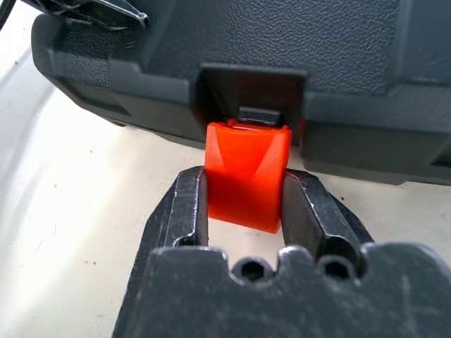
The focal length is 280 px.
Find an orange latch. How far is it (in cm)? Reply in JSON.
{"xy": [246, 155], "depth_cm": 9.7}
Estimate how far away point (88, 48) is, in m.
0.113
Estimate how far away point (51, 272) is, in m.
0.151
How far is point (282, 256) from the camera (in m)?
0.058
